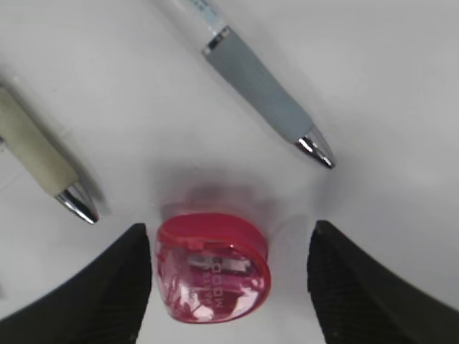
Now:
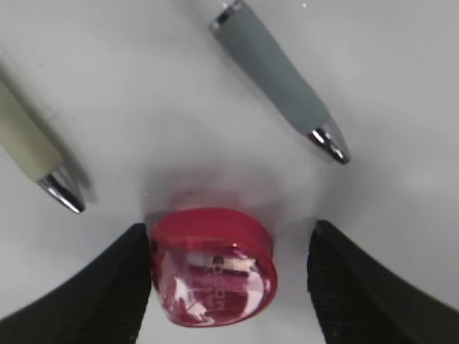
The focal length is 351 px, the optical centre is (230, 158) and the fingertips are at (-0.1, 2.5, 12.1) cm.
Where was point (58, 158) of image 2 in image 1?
[73, 175]
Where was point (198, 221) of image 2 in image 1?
[198, 225]
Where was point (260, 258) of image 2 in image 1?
[255, 258]
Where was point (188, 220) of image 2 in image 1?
[189, 223]
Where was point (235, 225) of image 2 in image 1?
[231, 228]
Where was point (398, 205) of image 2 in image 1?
[385, 204]
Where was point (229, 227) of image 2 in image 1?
[226, 230]
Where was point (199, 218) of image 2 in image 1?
[199, 221]
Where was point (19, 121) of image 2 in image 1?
[36, 142]
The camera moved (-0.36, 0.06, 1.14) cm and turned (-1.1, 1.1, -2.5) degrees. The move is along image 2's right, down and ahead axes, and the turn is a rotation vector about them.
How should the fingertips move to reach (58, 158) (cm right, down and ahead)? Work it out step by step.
Same point in image 1: (73, 175)
Lens distortion: small
Without the rotation = (73, 175) rotated by (1.1, -1.1, 2.5) degrees = (64, 161)
Parallax in x = 64 - 58 = 6 px, too small to triangulate
Estimated depth ≈ 10.9 cm
Right of the camera = (x - centre x) * depth / focal length = (58 - 230) * 10.9 / 351 = -5.3 cm
Down from the camera = (y - centre y) * depth / focal length = (158 - 158) * 10.9 / 351 = 0.0 cm
From the fingertips = (right, down, depth) - fingertips = (-5.3, 0.0, 10.9) - (-0.1, 2.5, 12.1) = (-5.2, -2.5, -1.2) cm
Between the fingers? no
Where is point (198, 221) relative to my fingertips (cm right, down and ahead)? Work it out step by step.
Same point in image 1: (198, 225)
Lens distortion: small
Without the rotation = (198, 225) rotated by (1.1, -1.1, 2.5) degrees = (189, 217)
Parallax in x = 189 - 198 = -9 px, too small to triangulate
Estimated depth ≈ 11.0 cm
Right of the camera = (x - centre x) * depth / focal length = (198 - 230) * 11.0 / 351 = -1.0 cm
Down from the camera = (y - centre y) * depth / focal length = (221 - 158) * 11.0 / 351 = 2.0 cm
From the fingertips = (right, down, depth) - fingertips = (-1.0, 2.0, 11.0) - (-0.1, 2.5, 12.1) = (-0.9, -0.5, -1.1) cm
Between the fingers? yes
